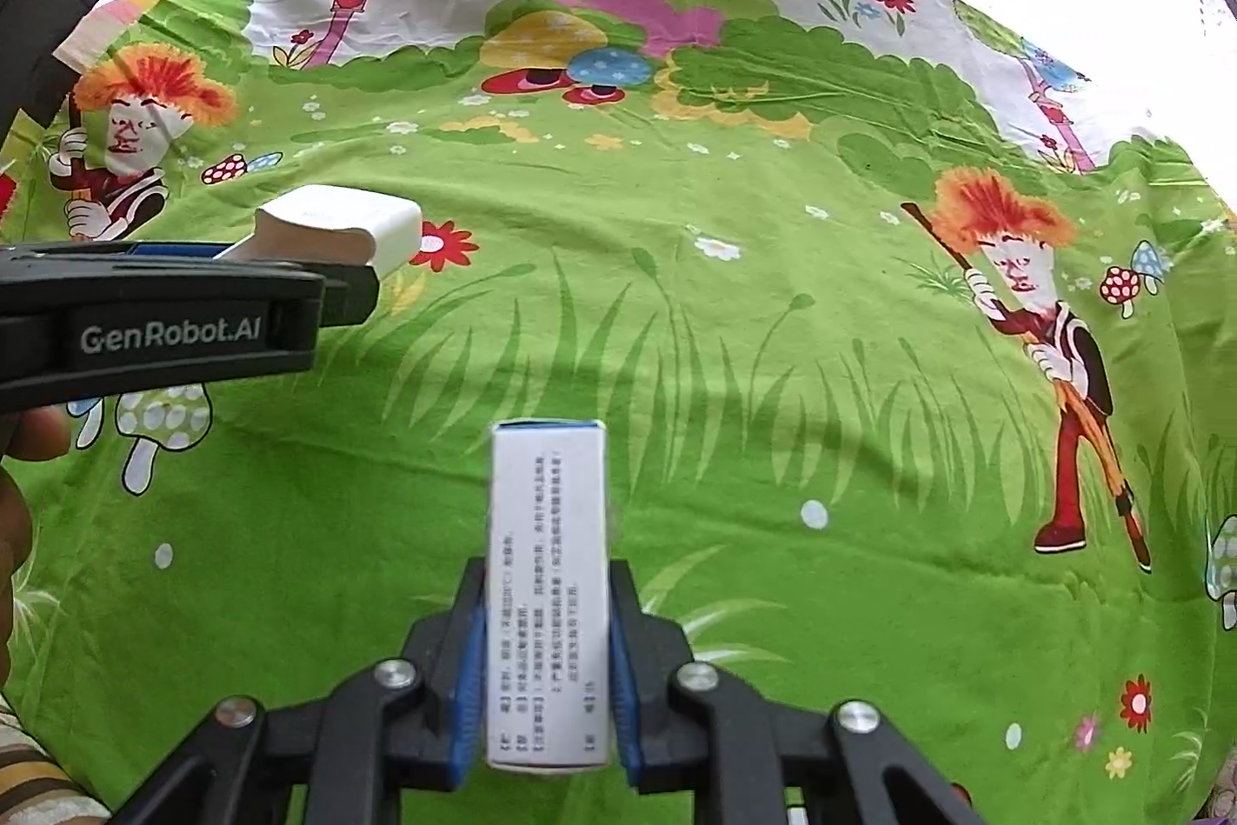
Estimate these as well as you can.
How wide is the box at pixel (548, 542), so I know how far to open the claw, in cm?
roughly 2.4 centimeters

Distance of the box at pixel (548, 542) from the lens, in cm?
roughly 10.5 centimeters

